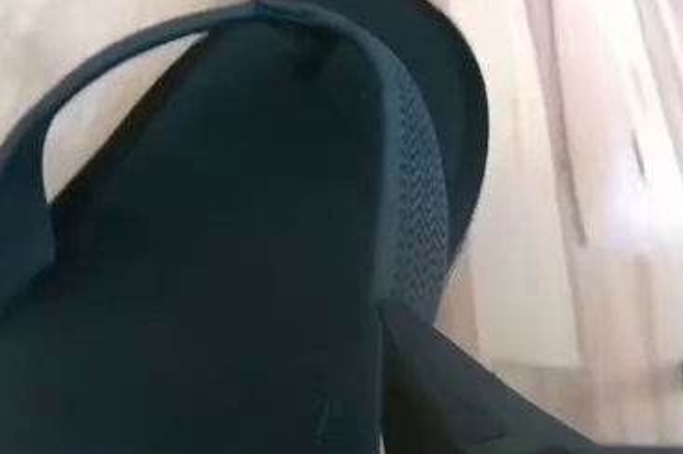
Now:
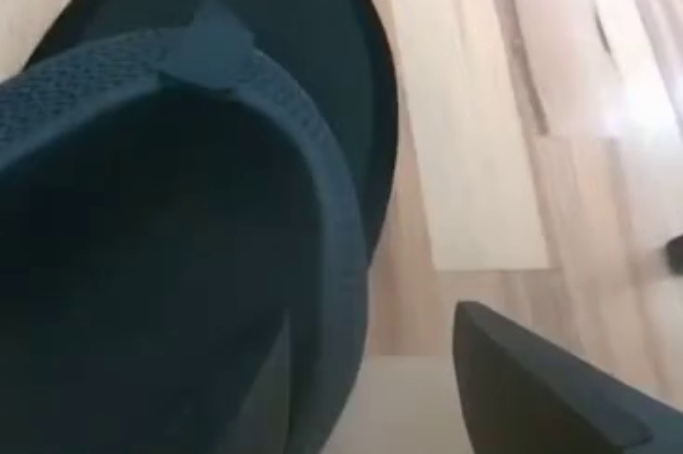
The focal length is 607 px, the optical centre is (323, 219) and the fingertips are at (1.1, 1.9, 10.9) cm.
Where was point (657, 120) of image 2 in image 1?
[682, 243]
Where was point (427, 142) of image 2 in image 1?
[480, 241]
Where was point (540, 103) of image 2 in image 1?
[580, 216]
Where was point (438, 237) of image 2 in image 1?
[484, 328]
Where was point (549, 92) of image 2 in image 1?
[589, 206]
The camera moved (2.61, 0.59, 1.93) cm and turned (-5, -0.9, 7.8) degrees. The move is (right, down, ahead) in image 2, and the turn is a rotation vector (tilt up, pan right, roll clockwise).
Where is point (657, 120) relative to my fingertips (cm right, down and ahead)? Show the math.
Match in image 1: (682, 243)
Lens distortion: small
Without the rotation = (682, 243) rotated by (5, 0.9, -7.8) degrees = (693, 140)
Shift in x = 693 - 657 = 36 px
Pixels from centre = 693 - 323 = 370 px
Depth = (focal length · move right - pixels from centre · move ahead) / shift = (607 · 2.61 - 370 · 1.93) / 36 = (1584.27 - 714.1) / 36 = 870.17 / 36 = 24.2 cm
Right of the camera ≈ 13.5 cm
Down from the camera ≈ -4.0 cm
From the fingertips = (right, down, depth) - fingertips = (13.5, -4.0, 24.2) - (1.1, 1.9, 10.9) = (12.4, -5.9, 13.3) cm
Between the fingers? no
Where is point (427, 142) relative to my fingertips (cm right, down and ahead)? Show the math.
Match in image 1: (480, 241)
Lens distortion: small
Without the rotation = (480, 241) rotated by (5, 0.9, -7.8) degrees = (488, 166)
Shift in x = 488 - 427 = 61 px
Pixels from centre = 488 - 323 = 165 px
Depth = (focal length · move right - pixels from centre · move ahead) / shift = (607 · 2.61 - 165 · 1.93) / 61 = (1584.27 - 318.45) / 61 = 1265.82 / 61 = 20.8 cm
Right of the camera = (x - centre x) · depth / focal length = (427 - 323) · 20.8 / 607 = 3.6 cm
Down from the camera = (y - centre y) · depth / focal length = (142 - 219) · 20.8 / 607 = -2.6 cm
From the fingertips = (right, down, depth) - fingertips = (3.6, -2.6, 20.8) - (1.1, 1.9, 10.9) = (2.5, -4.5, 9.9) cm
Between the fingers? no
